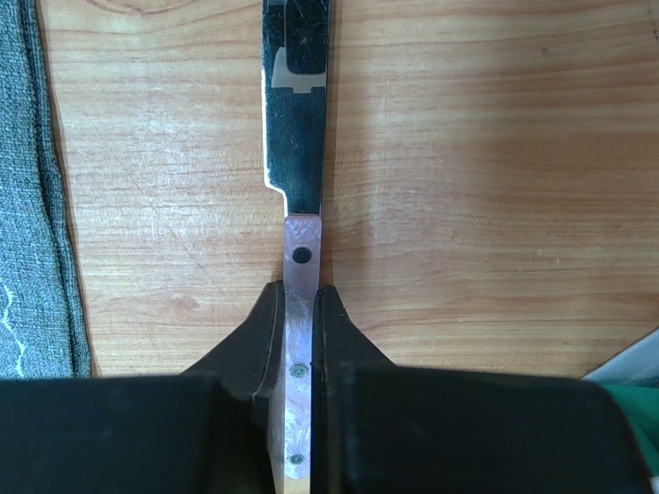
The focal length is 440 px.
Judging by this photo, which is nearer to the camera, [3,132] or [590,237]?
[3,132]

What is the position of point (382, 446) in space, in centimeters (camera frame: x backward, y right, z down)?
(-3.2, 0.4, 1.4)

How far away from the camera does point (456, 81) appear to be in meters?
0.124

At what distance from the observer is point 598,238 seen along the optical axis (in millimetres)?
147

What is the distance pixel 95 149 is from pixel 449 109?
0.344ft

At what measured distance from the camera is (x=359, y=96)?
125mm

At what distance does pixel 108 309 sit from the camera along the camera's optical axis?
6.02 inches

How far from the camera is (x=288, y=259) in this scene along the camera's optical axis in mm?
135

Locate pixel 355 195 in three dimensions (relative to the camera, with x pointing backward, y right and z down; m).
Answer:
(-0.137, 0.008, -0.016)

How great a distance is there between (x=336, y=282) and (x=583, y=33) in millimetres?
99

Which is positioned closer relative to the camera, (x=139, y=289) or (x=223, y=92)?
(x=223, y=92)

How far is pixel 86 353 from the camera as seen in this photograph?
159mm

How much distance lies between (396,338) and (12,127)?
0.459 ft

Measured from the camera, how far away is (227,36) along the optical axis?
4.59 inches

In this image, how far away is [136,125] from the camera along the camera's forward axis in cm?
12.6

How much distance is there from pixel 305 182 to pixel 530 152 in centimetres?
6.7

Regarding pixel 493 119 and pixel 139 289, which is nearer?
pixel 493 119

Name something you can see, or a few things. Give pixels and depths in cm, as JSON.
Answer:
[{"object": "thin dark-bladed knife", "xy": [297, 124], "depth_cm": 12.3}]
